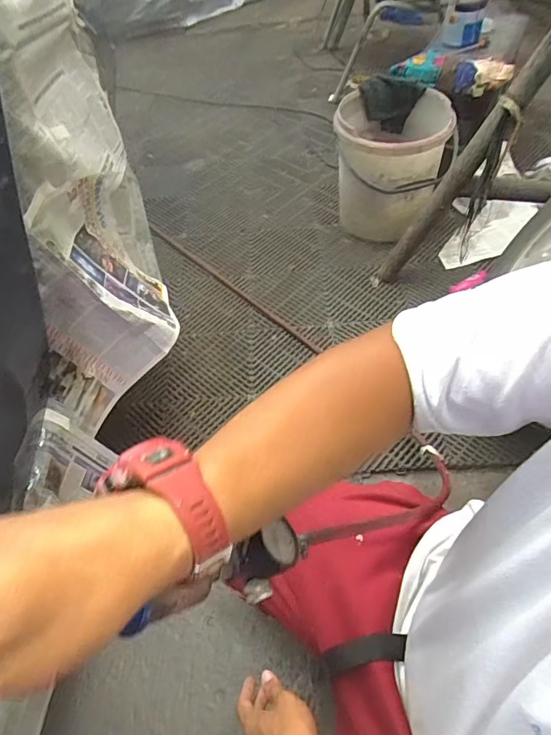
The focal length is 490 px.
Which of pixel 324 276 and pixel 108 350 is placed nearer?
pixel 108 350

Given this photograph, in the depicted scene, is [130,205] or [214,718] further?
[130,205]

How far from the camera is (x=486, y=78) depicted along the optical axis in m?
1.240

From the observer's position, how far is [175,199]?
60.16 inches

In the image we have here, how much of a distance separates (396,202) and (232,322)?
53.0 cm

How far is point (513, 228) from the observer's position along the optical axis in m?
1.370

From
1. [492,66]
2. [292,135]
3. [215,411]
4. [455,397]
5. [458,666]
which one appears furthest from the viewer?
[292,135]

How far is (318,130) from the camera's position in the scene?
5.851 ft

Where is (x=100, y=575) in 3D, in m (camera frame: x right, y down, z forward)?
(-0.072, 0.085, 0.201)

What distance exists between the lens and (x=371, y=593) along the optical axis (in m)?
0.555

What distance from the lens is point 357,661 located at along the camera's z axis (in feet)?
1.670

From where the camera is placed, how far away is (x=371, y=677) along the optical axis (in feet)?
1.743

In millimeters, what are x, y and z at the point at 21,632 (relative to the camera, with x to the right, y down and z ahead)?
(-93, 97, 180)

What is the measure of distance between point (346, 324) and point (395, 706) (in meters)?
0.847

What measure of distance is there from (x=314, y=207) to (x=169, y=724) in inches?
52.15

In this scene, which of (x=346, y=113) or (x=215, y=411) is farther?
(x=346, y=113)

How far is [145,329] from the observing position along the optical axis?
2.830ft

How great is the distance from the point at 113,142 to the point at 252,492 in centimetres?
95.6

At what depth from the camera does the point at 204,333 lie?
124.8cm

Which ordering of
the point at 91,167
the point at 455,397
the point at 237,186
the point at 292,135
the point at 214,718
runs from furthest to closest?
the point at 292,135, the point at 237,186, the point at 91,167, the point at 214,718, the point at 455,397

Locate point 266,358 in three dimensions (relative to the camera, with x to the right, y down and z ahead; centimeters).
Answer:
(-2.2, -2.2, 116.9)

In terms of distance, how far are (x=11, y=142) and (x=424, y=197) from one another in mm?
951

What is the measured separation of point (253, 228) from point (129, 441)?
29.62 inches
